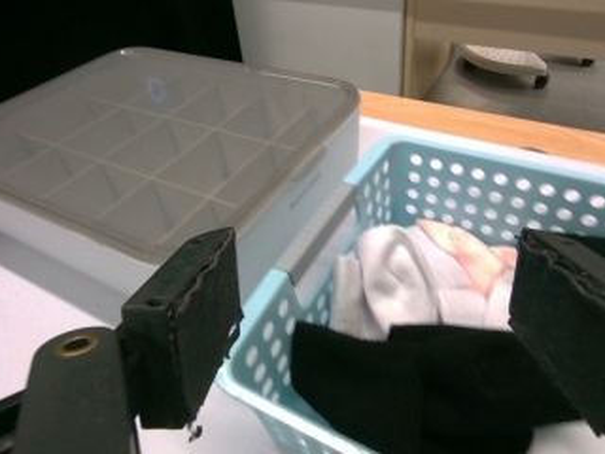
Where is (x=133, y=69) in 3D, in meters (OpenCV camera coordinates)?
(-0.186, -0.175, 0.471)

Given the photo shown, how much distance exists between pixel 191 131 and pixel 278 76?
0.100m

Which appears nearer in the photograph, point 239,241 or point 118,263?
point 239,241

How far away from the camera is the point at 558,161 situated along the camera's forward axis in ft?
1.253

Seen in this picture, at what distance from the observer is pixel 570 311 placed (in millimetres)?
71

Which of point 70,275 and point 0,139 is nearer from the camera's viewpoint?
point 70,275

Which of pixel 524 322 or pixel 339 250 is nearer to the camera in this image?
pixel 524 322

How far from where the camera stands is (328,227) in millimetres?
239

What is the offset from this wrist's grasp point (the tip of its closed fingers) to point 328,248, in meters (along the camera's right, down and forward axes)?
(-0.003, 0.004, 0.135)

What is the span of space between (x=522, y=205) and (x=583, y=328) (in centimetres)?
22.6

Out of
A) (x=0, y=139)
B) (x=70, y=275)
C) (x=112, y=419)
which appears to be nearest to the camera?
(x=112, y=419)

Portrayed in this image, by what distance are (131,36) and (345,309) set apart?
1366mm

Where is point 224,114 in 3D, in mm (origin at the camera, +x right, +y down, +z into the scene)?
(-74, -107, 399)

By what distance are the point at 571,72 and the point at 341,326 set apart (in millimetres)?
1992

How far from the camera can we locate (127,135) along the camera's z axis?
1.291ft

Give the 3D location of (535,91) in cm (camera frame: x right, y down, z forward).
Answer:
(96.5, -55.9, 161.0)

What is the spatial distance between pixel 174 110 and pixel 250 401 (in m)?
0.326

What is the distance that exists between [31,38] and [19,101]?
917mm

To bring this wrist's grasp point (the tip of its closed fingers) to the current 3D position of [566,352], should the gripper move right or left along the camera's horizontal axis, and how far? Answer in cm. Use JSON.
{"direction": "right", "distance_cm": 3.0}

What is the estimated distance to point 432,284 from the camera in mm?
247

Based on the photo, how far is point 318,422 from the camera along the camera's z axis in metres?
0.215

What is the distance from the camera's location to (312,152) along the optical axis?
29.6 cm

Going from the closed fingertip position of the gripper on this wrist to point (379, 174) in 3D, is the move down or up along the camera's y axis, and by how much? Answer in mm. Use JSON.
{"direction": "up", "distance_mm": 45}

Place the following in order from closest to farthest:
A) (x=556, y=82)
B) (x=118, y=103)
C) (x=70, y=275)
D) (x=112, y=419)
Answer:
(x=112, y=419)
(x=70, y=275)
(x=118, y=103)
(x=556, y=82)

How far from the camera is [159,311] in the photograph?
6.7 cm

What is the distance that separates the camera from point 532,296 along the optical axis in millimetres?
82

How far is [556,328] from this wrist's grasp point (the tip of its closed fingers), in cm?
4.8
